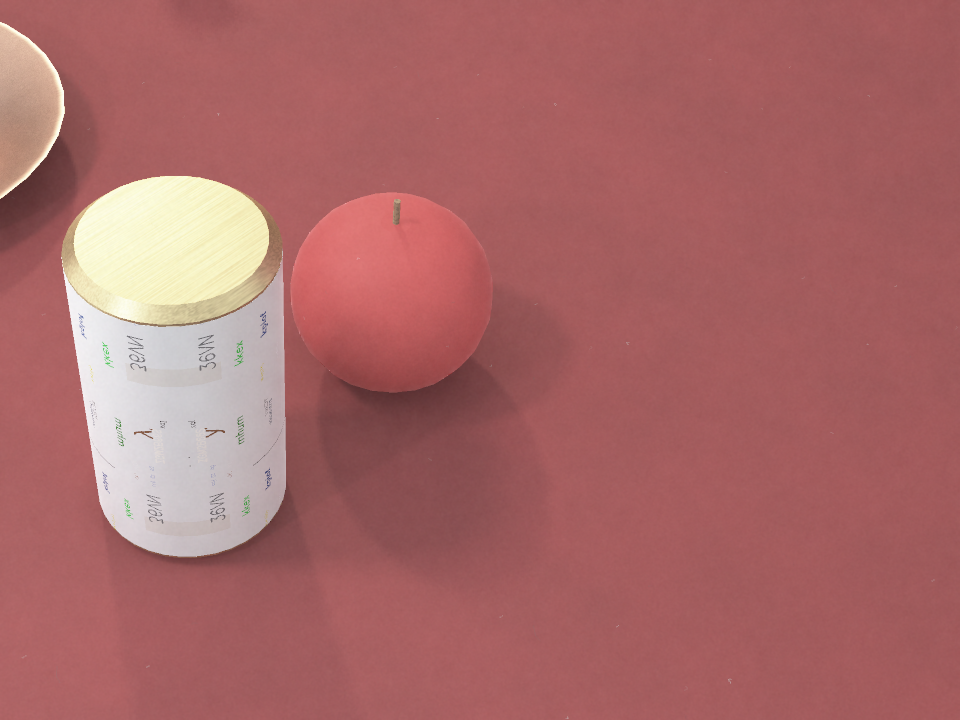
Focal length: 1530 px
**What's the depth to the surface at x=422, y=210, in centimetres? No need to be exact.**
roughly 56cm

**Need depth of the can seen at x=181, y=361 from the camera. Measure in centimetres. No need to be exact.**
roughly 45cm

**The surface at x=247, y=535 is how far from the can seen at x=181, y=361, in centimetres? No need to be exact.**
roughly 10cm

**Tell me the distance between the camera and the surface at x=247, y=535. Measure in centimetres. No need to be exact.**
roughly 53cm

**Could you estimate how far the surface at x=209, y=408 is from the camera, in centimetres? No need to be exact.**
roughly 47cm

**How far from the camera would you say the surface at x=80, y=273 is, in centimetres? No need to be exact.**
roughly 45cm

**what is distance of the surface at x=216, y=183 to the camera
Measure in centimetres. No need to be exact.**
roughly 48cm

